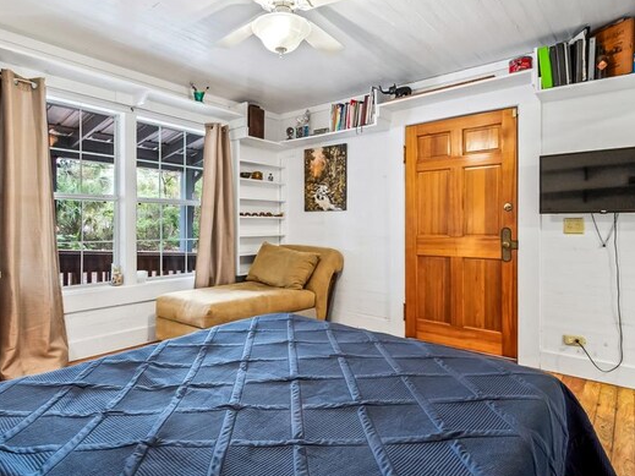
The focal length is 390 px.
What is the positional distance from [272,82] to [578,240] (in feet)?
9.92

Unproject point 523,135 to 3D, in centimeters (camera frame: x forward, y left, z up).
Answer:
(307, -168, 84)

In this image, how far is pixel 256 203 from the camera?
4.65 meters

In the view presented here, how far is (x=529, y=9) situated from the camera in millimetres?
2433

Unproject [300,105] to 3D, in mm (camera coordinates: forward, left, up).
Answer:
(4565, 203, 1593)

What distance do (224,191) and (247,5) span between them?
2.09m

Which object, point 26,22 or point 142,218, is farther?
point 142,218

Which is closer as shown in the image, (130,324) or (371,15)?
(371,15)

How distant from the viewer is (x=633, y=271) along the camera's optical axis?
265 cm

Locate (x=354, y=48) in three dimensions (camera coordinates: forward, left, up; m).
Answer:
(3.00, -0.29, 1.52)

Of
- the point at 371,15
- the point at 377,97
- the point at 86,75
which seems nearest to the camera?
the point at 371,15

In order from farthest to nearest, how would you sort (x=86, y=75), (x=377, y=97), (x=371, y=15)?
(x=377, y=97) > (x=86, y=75) > (x=371, y=15)

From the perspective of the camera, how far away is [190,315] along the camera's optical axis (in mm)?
3203

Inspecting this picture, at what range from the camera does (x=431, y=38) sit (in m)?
2.84

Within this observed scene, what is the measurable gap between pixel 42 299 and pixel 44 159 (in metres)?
1.06

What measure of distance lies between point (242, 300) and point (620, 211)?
288 centimetres

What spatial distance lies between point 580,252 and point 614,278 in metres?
0.27

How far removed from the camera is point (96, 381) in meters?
1.36

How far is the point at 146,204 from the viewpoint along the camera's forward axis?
386 centimetres

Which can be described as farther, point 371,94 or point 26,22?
point 371,94

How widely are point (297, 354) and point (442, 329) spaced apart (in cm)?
237

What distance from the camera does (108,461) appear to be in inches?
35.5

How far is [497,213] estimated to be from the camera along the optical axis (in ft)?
10.6
